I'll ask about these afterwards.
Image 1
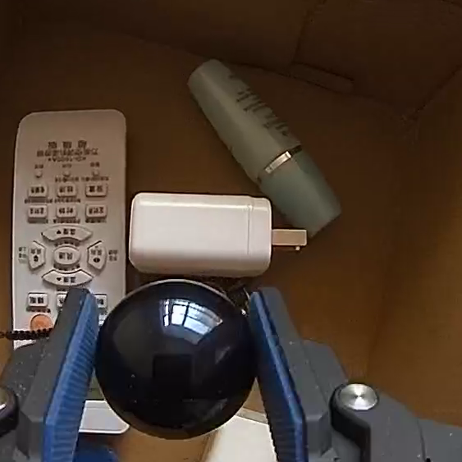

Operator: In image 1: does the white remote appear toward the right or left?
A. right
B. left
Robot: B.
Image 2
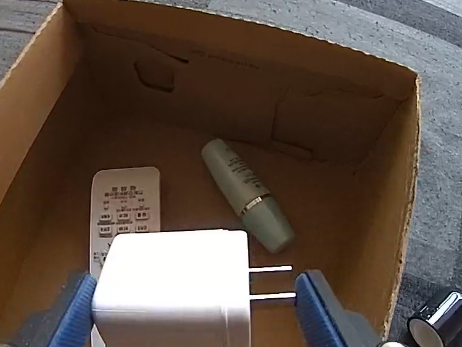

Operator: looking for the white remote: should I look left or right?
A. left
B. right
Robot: A.
